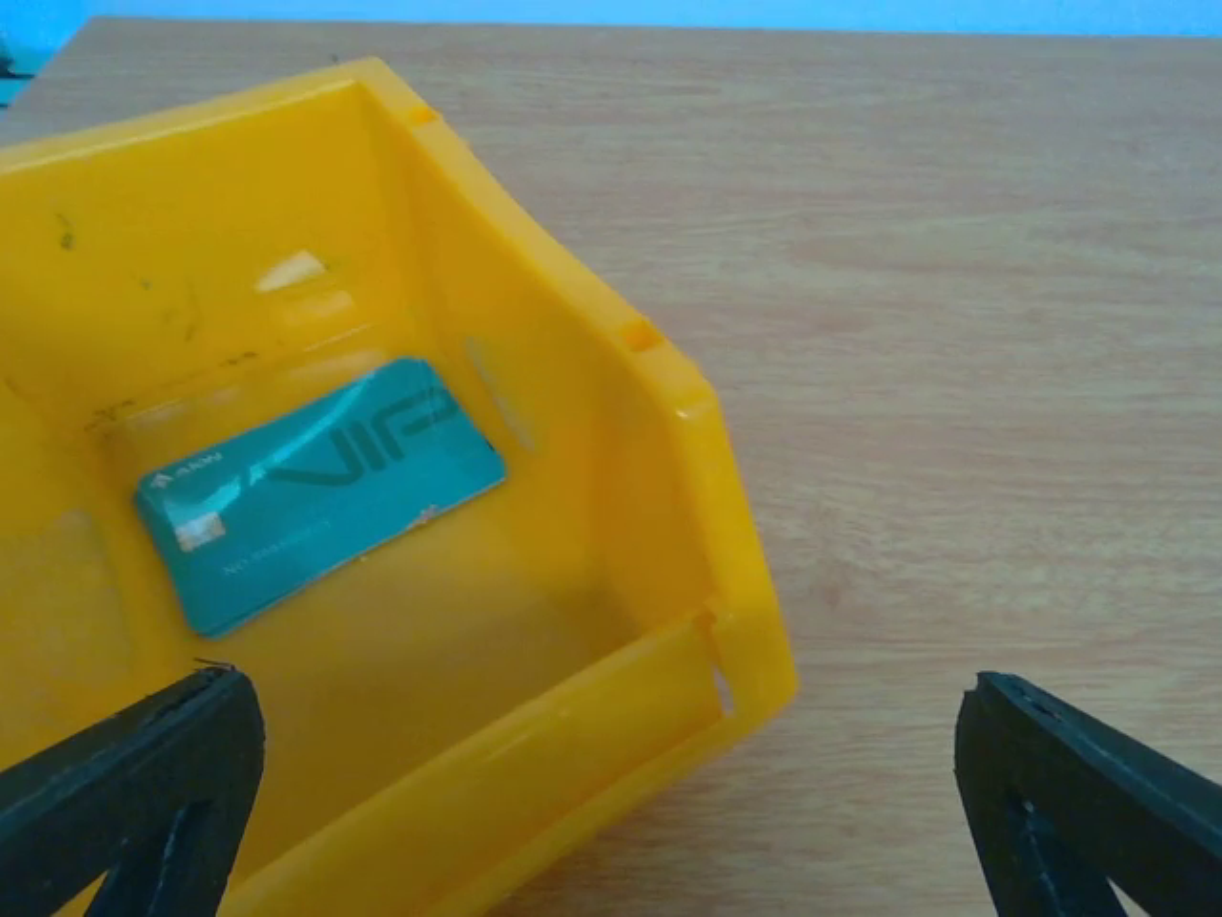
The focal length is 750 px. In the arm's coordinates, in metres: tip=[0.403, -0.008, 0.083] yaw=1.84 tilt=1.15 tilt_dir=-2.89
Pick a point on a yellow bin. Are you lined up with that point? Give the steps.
Yellow bin: at (736, 574)
Where the gripper would land if it went straight down: (599, 809)
Error right in the image ≈ 0.023 m
Error up in the image ≈ 0.033 m
Image right, in the arm's axes = (cos(yaw), sin(yaw)) = (cos(1.84), sin(1.84)) = (-0.266, 0.964)
Image up, in the arm's axes = (-sin(yaw), cos(yaw)) = (-0.964, -0.266)
Move = error right * image right + error up * image up = 0.023 * (-0.266, 0.964) + 0.033 * (-0.964, -0.266) = (-0.038, 0.013) m
New position = tip + move = (0.403, -0.008) + (-0.038, 0.013) = (0.365, 0.005) m
Length of the move = sqrt((-0.038)^2 + 0.013^2) = 0.040 m
Lined up (within 0.02 m)? 0.040 >= 0.02, so no
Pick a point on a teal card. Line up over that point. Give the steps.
Teal card: at (316, 493)
Where the gripper would land if it went straight down: (599, 809)
Error right in the image ≈ -0.077 m
Error up in the image ≈ 0.082 m
Image right, in the arm's axes = (cos(yaw), sin(yaw)) = (cos(1.84), sin(1.84)) = (-0.266, 0.964)
Image up, in the arm's axes = (-sin(yaw), cos(yaw)) = (-0.964, -0.266)
Move = error right * image right + error up * image up = -0.077 * (-0.266, 0.964) + 0.082 * (-0.964, -0.266) = (-0.059, -0.096) m
New position = tip + move = (0.403, -0.008) + (-0.059, -0.096) = (0.344, -0.104) m
Length of the move = sqrt((-0.059)^2 + (-0.096)^2) = 0.113 m
Lined up already (within 0.02 m)? 0.113 >= 0.02, so no
